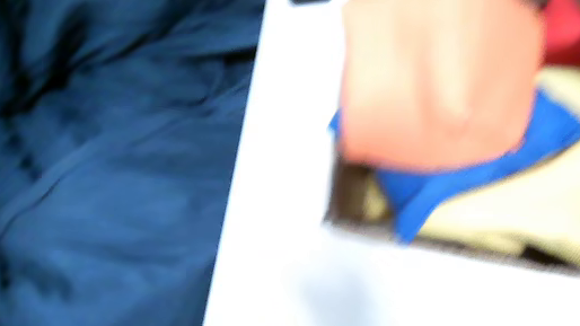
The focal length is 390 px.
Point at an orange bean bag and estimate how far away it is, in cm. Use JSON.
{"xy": [445, 36], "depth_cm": 11.9}
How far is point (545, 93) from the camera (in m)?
0.150
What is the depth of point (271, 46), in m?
0.282
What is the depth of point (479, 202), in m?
0.164
